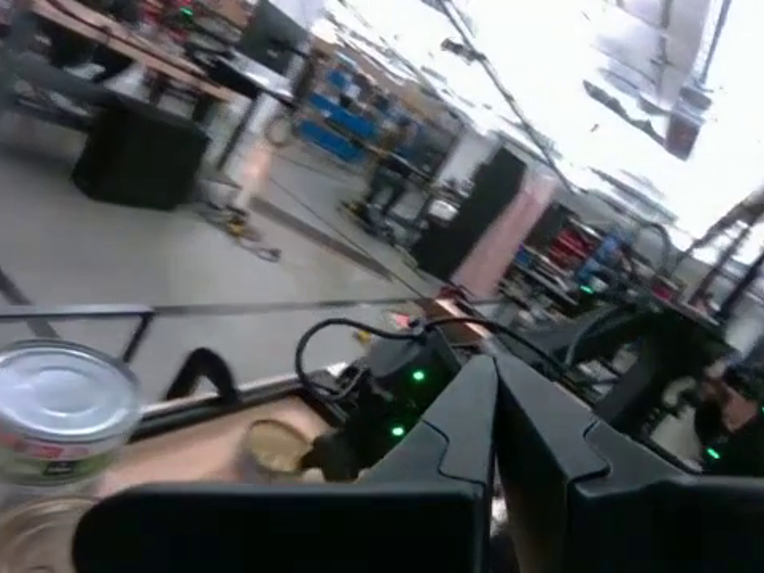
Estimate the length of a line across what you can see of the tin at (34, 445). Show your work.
Actual size ≈ 9.4 cm
Opposite edges: (12, 502), (75, 344)
Size in pixels = √((75 − 12)² + (502 − 344)²) = 170 px
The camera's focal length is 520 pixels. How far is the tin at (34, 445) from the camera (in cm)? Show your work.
Depth = focal length × actual size / size in pixels = 520 × 9.4 / 170 = 28.8 cm
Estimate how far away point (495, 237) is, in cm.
512.4
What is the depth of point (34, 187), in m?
2.645
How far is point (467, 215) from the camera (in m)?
5.186
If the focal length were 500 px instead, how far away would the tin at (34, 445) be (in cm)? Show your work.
Depth = focal length × actual size / size in pixels = 500 × 9.4 / 170 = 27.6 cm
